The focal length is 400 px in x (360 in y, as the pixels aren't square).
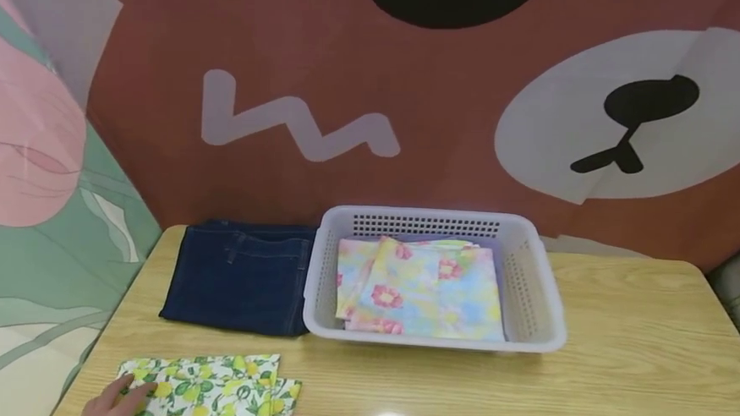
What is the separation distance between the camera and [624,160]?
56.8 cm

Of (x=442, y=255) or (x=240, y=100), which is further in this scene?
(x=442, y=255)

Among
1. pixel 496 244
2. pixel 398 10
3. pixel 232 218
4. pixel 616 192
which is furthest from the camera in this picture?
pixel 232 218

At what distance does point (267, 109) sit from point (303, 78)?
8.1cm

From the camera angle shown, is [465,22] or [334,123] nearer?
[465,22]

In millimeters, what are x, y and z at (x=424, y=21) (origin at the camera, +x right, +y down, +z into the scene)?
(56, -215, 435)

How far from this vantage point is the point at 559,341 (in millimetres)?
514

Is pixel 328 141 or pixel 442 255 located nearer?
pixel 328 141

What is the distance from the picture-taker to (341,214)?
67.2 centimetres

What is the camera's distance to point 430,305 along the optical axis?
1.923 ft

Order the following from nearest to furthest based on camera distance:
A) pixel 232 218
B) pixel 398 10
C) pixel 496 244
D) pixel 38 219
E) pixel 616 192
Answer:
pixel 398 10
pixel 38 219
pixel 616 192
pixel 496 244
pixel 232 218

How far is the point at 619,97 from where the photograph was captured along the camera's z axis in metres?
0.497

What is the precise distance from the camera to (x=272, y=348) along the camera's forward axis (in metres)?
0.588

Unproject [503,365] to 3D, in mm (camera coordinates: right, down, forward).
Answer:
(199, 262, 585)

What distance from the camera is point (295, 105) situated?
538 millimetres

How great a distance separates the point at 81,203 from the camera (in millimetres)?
556

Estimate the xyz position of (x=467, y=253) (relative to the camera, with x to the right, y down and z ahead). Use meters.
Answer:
(0.157, 0.083, 0.646)

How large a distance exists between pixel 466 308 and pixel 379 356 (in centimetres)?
15.3

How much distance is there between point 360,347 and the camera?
602mm

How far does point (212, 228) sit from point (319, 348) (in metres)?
0.333

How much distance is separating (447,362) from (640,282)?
1.264 feet

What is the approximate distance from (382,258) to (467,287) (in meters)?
0.141

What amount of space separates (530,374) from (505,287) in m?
0.151
